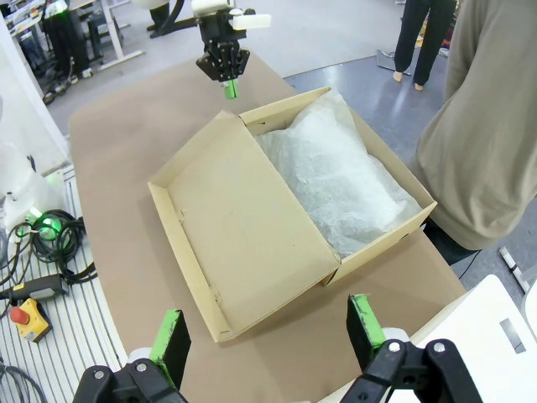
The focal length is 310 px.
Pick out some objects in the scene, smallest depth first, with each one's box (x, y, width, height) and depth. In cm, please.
white plastic bag: [257, 90, 163, 168]; 47.5 cm
open cardboard box: [149, 88, 286, 254]; 48.5 cm
black power tool: [0, 275, 67, 30]; 57.4 cm
coiled black cable: [31, 210, 66, 74]; 67.4 cm

